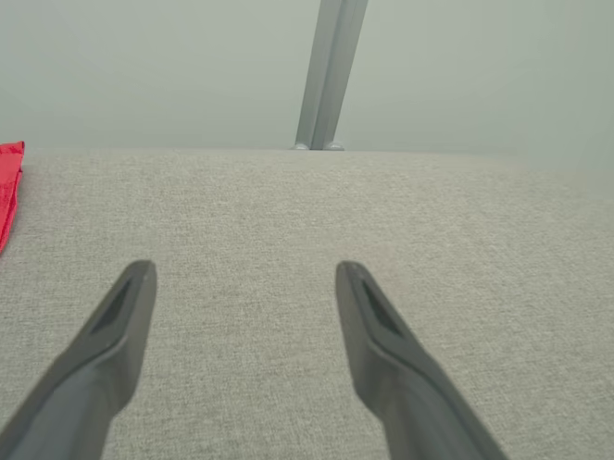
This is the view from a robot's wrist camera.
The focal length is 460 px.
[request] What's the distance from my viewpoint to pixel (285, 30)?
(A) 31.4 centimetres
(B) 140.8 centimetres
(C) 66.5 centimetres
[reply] C
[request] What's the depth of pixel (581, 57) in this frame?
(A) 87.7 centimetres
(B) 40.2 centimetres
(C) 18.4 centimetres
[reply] A
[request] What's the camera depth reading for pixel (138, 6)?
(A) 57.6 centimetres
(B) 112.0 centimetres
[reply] A
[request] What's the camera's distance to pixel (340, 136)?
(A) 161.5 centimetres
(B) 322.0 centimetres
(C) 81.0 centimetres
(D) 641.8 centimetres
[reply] C
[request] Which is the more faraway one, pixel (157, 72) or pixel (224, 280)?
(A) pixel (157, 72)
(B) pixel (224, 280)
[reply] A
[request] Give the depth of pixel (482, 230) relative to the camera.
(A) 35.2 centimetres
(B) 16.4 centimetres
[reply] A
